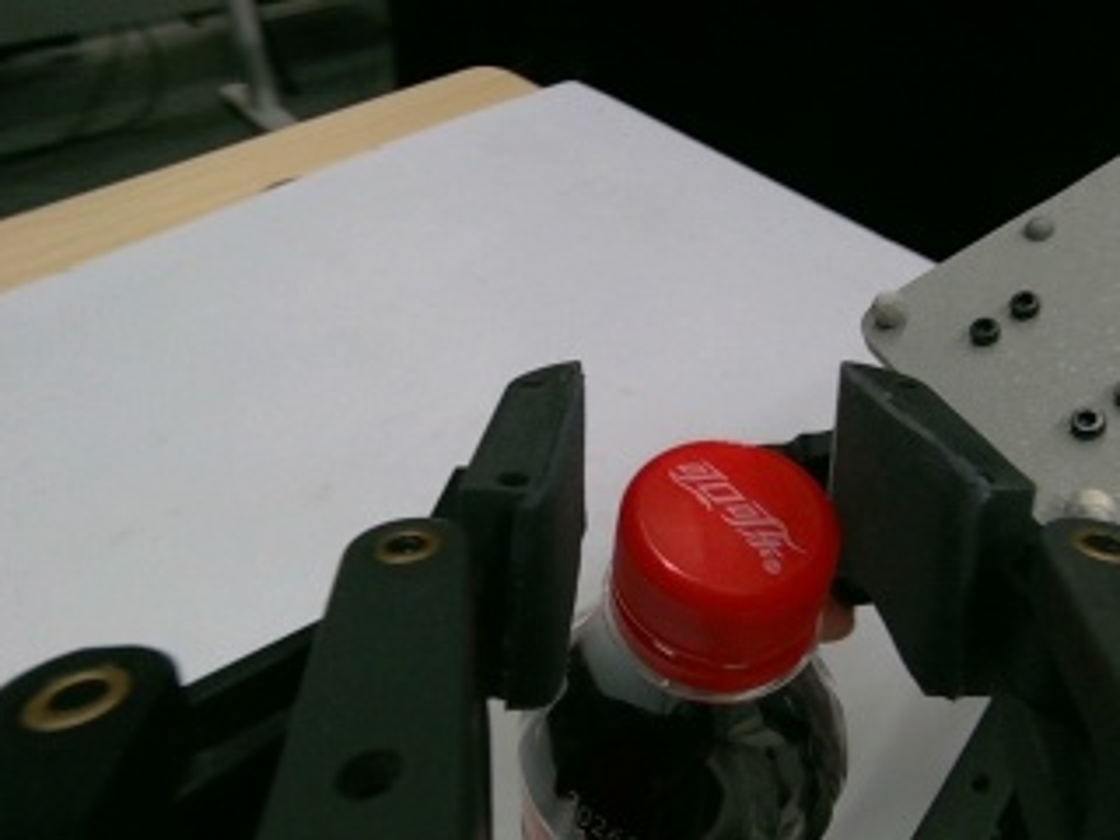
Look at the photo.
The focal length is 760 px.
The span of the red cap seen at (726,526) from edge to edge is 0.03 metres.
Measured from the camera, the bottle seen at (680,747) is 0.12 metres away.
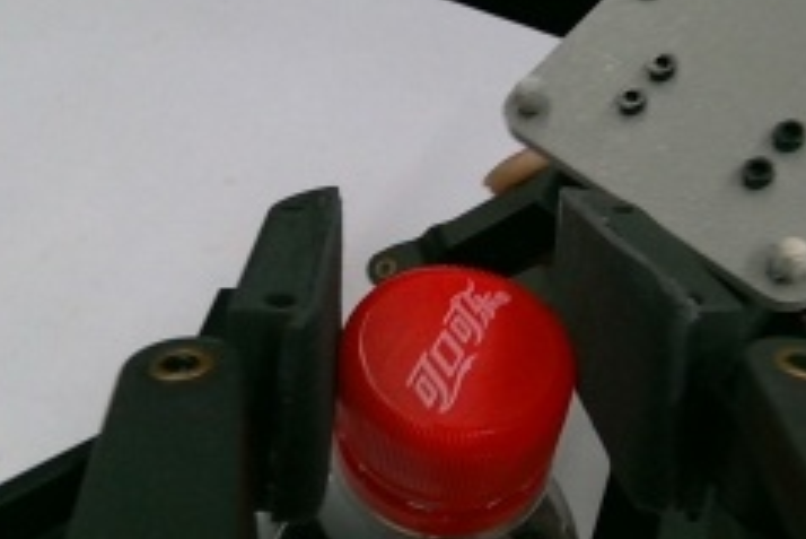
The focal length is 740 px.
Measured from the camera, the red cap seen at (455,354) is 0.10 metres away.
